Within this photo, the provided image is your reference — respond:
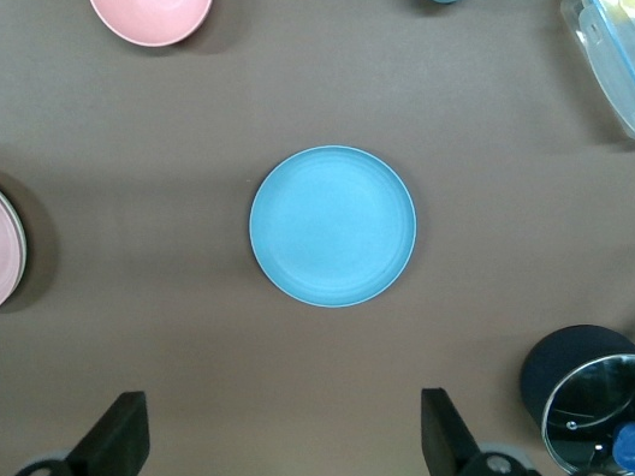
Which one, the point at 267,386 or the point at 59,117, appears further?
the point at 267,386

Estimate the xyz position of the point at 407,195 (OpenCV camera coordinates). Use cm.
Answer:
(10.6, -5.1, 55.1)

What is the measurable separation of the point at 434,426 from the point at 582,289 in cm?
54.7

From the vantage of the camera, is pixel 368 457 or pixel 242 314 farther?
pixel 368 457

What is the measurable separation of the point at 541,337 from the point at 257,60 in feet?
1.63

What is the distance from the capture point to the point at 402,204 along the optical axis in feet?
1.83

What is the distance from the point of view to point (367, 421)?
645 millimetres

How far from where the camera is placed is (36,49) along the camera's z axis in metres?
0.53

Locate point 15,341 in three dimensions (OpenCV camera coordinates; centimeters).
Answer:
(-41.2, 14.2, 63.1)

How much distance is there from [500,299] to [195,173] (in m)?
0.41

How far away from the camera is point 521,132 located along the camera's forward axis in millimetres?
541

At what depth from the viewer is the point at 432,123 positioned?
54.2cm

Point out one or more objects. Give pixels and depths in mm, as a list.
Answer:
- blue plate (333, 226): 573 mm

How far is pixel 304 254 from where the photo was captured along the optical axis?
1.911 feet

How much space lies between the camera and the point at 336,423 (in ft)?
2.12

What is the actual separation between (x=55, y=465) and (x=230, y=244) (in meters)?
0.48

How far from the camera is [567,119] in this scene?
0.54 meters
